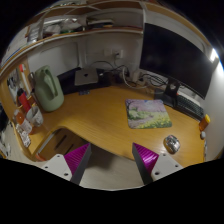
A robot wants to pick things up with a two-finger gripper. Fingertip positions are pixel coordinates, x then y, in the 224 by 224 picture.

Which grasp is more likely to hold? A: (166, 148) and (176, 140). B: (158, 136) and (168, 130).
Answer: A

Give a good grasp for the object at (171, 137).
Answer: [[168, 151], [179, 148]]

